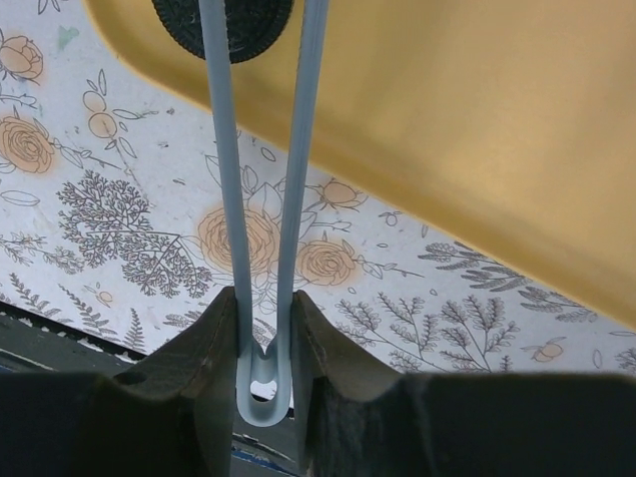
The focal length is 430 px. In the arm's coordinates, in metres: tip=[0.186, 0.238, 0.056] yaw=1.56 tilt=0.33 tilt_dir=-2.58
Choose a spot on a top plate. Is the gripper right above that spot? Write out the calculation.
Top plate: pixel (503, 101)
Going straight down, the gripper lands at: (285, 224)
Offset right in the image ≈ 0.074 m
Offset up in the image ≈ 0.055 m
Image right, in the arm's axes = (cos(yaw), sin(yaw)) = (cos(1.56), sin(1.56)) = (0.011, 1.000)
Image up, in the arm's axes = (-sin(yaw), cos(yaw)) = (-1.000, 0.011)
Move = offset right × image right + offset up × image up = 0.074 × (0.011, 1.000) + 0.055 × (-1.000, 0.011) = (-0.054, 0.075) m
New position = tip + move = (0.186, 0.238) + (-0.054, 0.075) = (0.132, 0.313) m
Distance to move = √((-0.054)² + 0.075²) = 0.092 m
Lined up (within 0.02 m)? 0.092 ≥ 0.02, so no
